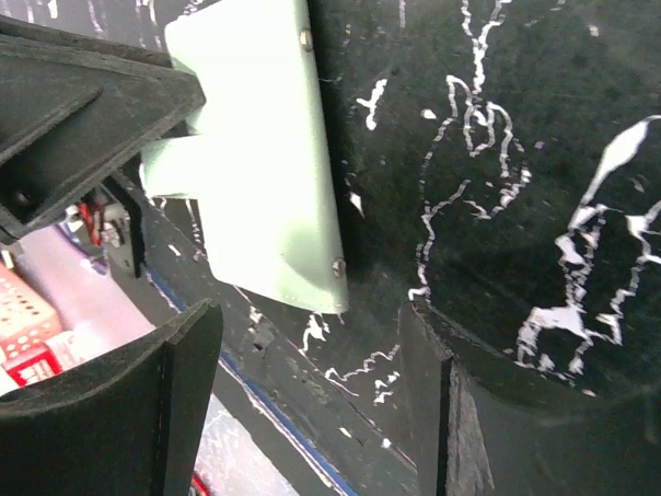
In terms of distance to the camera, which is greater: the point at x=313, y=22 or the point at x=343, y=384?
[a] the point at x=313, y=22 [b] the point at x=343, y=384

b

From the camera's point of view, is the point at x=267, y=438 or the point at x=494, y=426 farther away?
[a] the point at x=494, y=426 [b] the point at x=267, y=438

b

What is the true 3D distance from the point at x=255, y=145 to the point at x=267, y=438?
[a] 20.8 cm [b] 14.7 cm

a

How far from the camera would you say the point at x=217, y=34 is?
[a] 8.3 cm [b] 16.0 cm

b

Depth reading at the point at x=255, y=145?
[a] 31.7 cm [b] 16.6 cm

b

